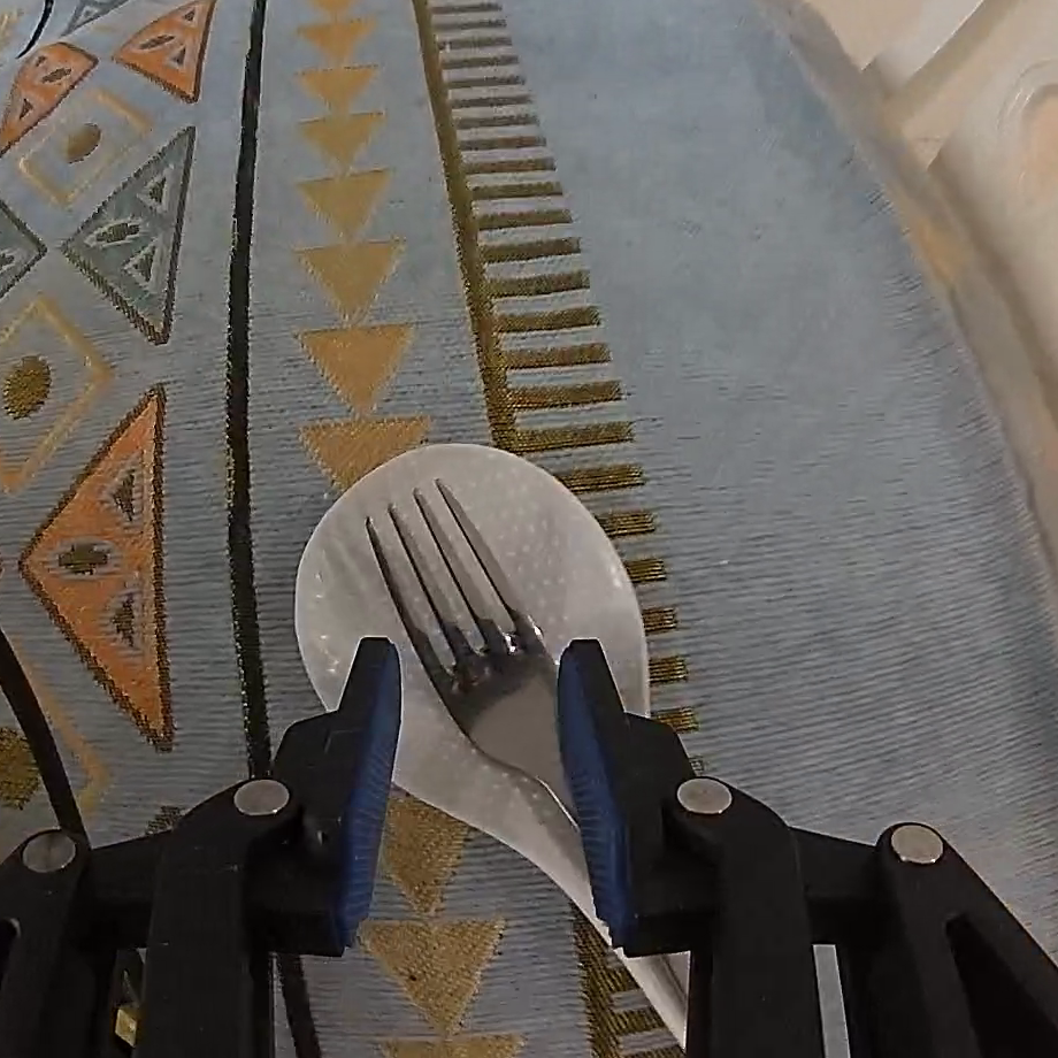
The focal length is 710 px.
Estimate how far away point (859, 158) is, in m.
0.184
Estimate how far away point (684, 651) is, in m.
0.140
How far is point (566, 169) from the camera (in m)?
0.187
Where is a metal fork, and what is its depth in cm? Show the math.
Pixel: (496, 685)
Opposite edges: (431, 683), (535, 626)
Apparent size = √((535 - 431)² + (683 - 626)²) = 119 px
Physical size ≈ 2.3 cm
Depth = focal length · physical size / apparent size = 710 · 2.3 / 119 = 13.7 cm
